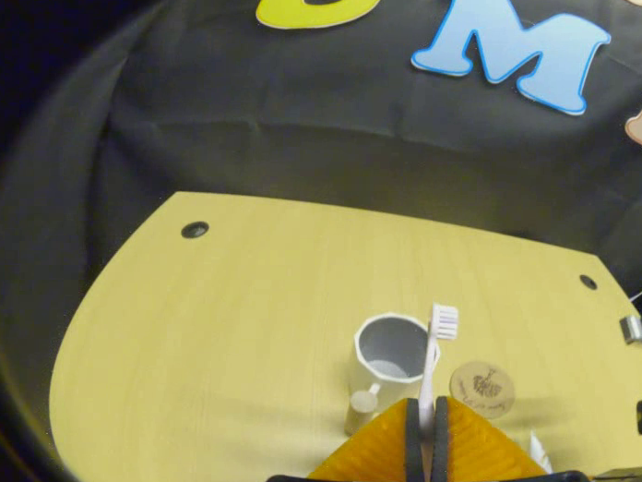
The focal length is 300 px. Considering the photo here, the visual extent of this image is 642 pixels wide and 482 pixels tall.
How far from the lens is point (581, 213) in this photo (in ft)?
1.661

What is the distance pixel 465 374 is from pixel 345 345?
154mm

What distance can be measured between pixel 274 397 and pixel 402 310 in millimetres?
221

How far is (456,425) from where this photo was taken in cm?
8.8

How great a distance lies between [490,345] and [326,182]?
0.520 m

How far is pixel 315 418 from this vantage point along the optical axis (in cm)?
25.2

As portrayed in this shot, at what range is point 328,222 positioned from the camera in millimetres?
577

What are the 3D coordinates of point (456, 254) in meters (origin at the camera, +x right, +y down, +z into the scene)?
(0.254, 0.026, 0.509)

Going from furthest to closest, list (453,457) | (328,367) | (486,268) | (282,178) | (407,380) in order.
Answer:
(282,178), (486,268), (328,367), (407,380), (453,457)

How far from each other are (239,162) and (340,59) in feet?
1.171

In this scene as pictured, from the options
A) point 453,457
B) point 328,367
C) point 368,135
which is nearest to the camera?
point 453,457

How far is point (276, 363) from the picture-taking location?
31.2cm

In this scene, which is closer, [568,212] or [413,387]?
[413,387]

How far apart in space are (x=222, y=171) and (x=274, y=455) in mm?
699

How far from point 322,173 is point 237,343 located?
46.8 centimetres

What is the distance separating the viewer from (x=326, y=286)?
0.424 m

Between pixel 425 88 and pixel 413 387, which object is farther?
pixel 425 88

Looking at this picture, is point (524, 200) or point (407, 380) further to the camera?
point (524, 200)

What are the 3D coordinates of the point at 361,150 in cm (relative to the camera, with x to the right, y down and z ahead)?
(7.5, -22.5, 60.9)

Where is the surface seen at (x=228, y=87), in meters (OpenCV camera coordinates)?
(-0.263, -0.419, 0.598)

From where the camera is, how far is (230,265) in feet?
1.489

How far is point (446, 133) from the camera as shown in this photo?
0.531 m

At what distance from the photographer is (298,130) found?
0.622 meters
